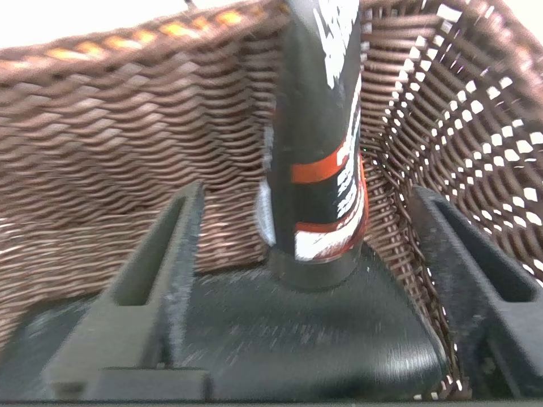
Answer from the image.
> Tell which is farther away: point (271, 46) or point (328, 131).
point (271, 46)
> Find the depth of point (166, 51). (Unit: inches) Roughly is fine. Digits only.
5
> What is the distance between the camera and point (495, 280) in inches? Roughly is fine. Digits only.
4
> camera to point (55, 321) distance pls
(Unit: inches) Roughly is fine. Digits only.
6
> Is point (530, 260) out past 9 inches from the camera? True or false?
false
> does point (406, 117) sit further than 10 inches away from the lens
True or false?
false
